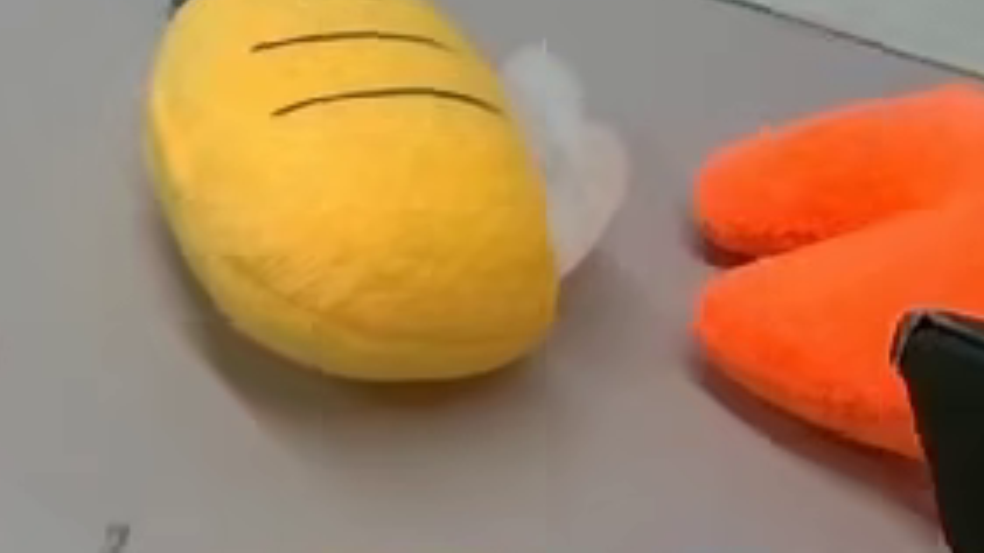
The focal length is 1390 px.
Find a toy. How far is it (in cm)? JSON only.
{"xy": [379, 197], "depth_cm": 22.9}
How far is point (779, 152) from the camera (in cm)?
27.5
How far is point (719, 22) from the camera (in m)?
0.358
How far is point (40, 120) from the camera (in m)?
0.290
